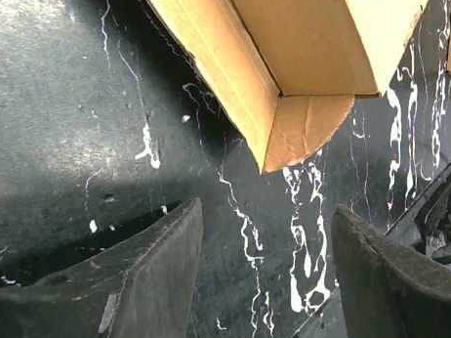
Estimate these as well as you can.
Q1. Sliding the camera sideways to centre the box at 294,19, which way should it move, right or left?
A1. right

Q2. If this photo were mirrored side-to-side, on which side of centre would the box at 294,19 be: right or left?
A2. left

